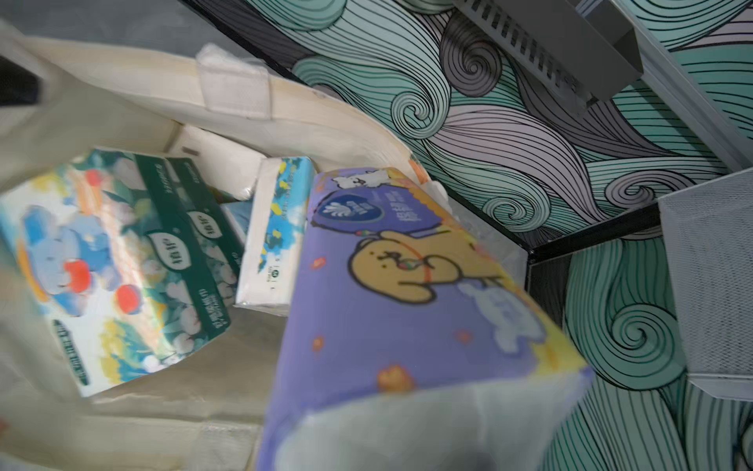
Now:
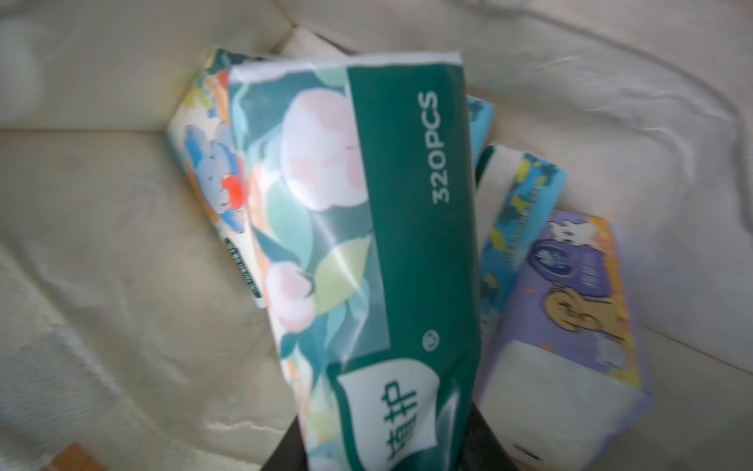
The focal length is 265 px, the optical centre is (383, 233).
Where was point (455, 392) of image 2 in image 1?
moved
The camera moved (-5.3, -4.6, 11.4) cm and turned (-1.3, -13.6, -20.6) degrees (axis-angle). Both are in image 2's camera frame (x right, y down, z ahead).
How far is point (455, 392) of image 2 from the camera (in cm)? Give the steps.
In image 1: it moved, so can't triangulate
Depth ≈ 6.8 cm
